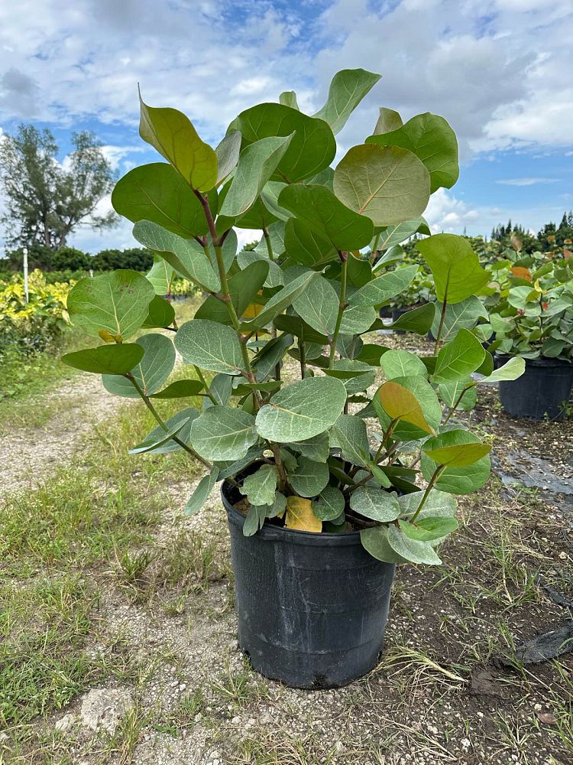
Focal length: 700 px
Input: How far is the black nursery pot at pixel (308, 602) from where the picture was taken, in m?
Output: 1.682 m.
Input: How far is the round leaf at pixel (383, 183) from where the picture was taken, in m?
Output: 1.257 m.
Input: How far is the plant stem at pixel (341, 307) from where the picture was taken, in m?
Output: 1.414 m.
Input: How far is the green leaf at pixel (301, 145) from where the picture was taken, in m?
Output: 1.362 m.
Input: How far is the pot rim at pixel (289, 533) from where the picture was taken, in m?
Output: 1.603 m.
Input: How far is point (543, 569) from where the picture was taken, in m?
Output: 2.388 m.
